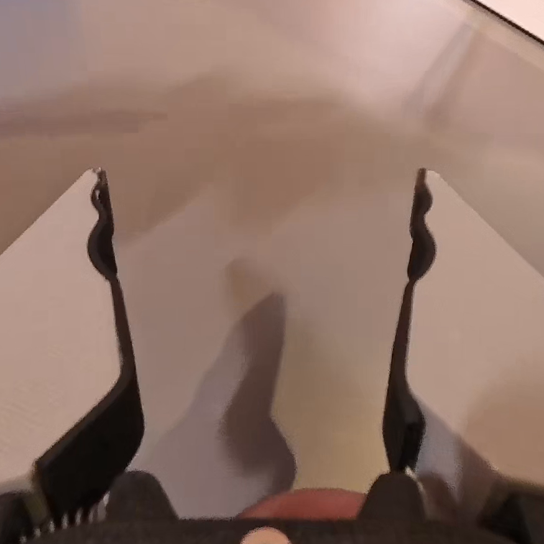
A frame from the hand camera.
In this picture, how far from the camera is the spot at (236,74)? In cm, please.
Around 26.7 cm
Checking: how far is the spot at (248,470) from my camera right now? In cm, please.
Around 18.3 cm
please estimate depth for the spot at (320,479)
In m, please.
Around 0.185 m
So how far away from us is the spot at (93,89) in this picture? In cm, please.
Around 24.8 cm
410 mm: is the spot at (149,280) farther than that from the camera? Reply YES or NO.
NO
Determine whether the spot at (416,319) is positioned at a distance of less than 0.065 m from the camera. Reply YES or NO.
NO
